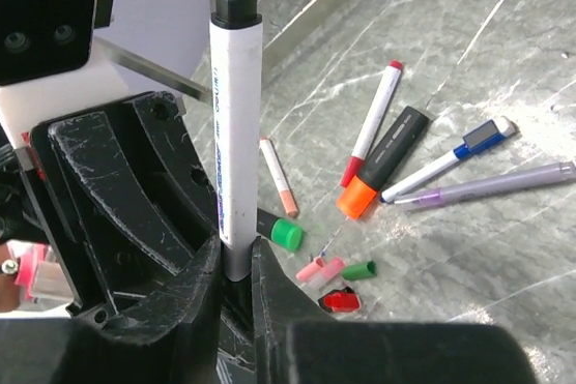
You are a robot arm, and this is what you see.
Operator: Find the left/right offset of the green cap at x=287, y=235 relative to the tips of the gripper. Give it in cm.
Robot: Right: 4.0 cm
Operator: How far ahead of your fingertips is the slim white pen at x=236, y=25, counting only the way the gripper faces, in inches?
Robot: 0.4 in
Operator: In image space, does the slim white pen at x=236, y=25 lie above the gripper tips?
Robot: Yes
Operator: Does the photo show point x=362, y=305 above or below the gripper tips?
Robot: Below
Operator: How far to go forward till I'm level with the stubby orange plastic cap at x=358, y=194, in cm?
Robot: 14.9 cm
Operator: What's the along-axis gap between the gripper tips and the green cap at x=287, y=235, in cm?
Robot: 15.7 cm
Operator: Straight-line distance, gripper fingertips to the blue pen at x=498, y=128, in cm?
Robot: 22.4 cm
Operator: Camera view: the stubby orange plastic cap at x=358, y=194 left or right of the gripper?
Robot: Right
